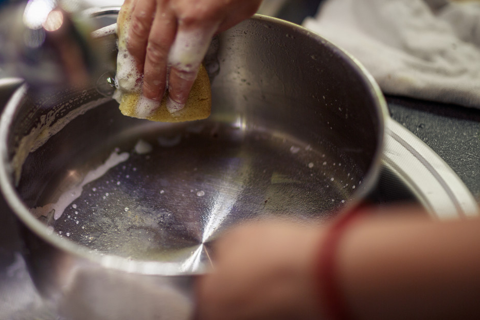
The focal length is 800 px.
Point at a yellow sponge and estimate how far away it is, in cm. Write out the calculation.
Position in the image: (186, 113)
Endpoints: (120, 111), (211, 97)
Span in pixels = sqrt((211 - 120)**2 + (111 - 97)**2) = 92 px
Physical span ~ 6.7 cm
Distance from the camera = focal length * physical span / span in pixels = 800 * 6.7 / 92 = 58.3 cm
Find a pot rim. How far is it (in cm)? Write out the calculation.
Position in the image: (159, 266)
Endpoints: (8, 205), (385, 112)
Span in pixels = sqrt((385 - 8)**2 + (205 - 112)**2) = 388 px
Physical span ~ 21.1 cm
Distance from the camera = focal length * physical span / span in pixels = 800 * 21.1 / 388 = 43.5 cm
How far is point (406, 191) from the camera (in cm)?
54.1
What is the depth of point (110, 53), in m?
0.571
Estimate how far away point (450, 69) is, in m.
0.657
